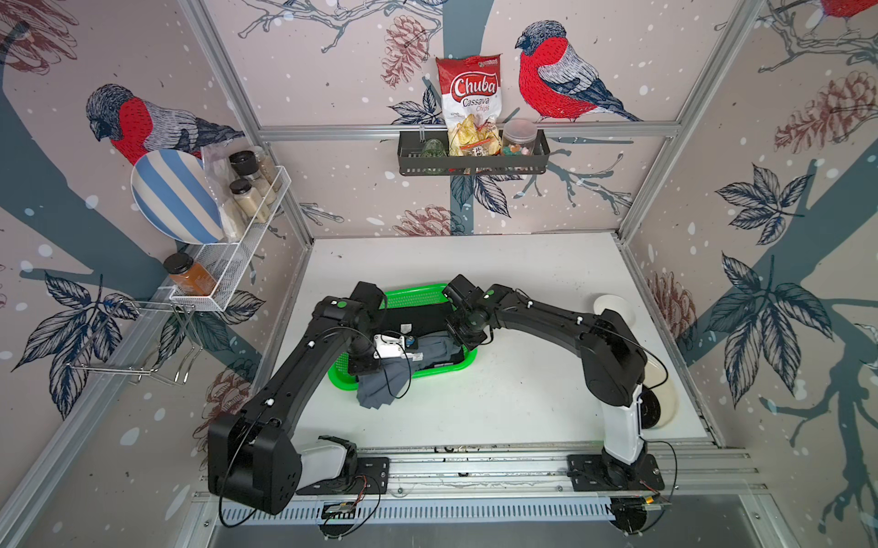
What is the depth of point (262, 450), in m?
0.390
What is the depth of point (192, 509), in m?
0.717
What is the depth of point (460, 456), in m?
0.783
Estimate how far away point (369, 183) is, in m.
1.119
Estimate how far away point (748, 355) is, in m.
0.765
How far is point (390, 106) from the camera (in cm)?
93.2
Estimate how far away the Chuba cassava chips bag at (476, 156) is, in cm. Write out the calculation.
Endpoints: (450, 156), (501, 155)
Real size: about 14.3 cm
Apparent size = sqrt((501 - 450)^2 + (156 - 155)^2) = 51 px
Focal length: about 330 px
Depth = focal length * real size / apparent size = 330 * 14.3 / 51 = 92.5 cm
